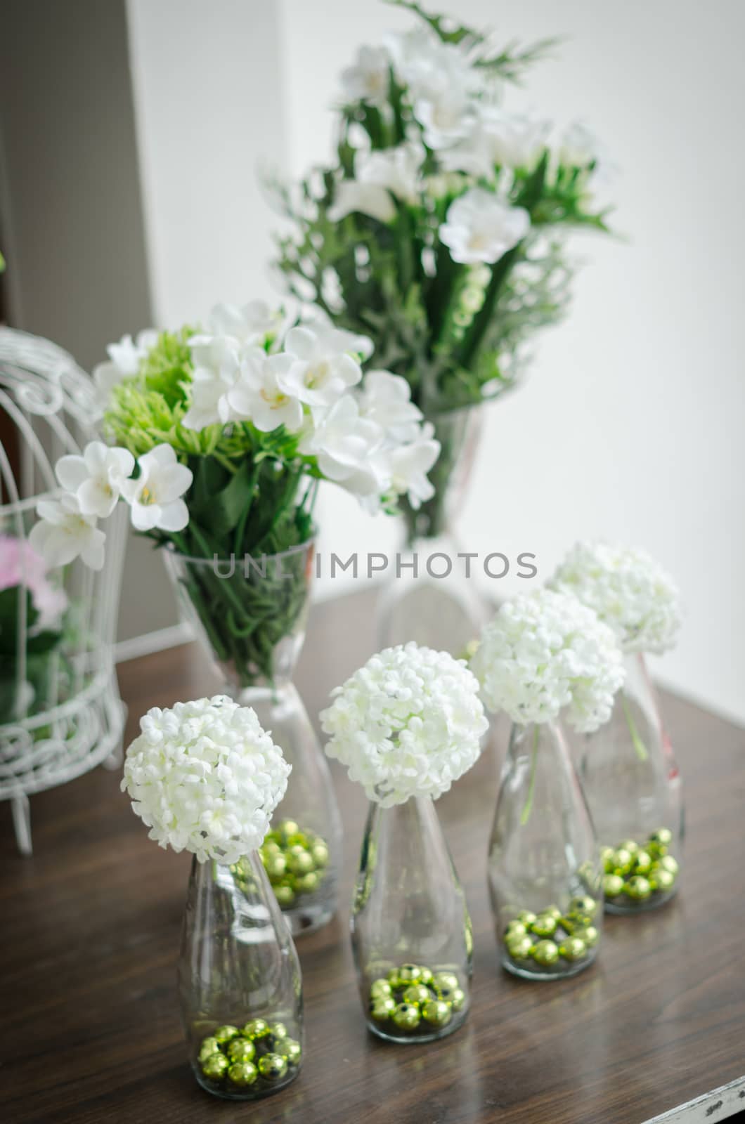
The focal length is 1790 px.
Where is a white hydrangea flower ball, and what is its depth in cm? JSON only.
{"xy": [406, 724], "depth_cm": 82.5}
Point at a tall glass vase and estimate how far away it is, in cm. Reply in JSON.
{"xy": [262, 683], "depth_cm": 97.7}
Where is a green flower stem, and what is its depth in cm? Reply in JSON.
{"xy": [531, 781], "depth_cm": 91.8}
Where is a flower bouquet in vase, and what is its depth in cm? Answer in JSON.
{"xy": [249, 517], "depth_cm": 94.1}
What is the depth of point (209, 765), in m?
0.796
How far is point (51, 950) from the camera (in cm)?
99.5
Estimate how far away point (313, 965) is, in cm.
96.1
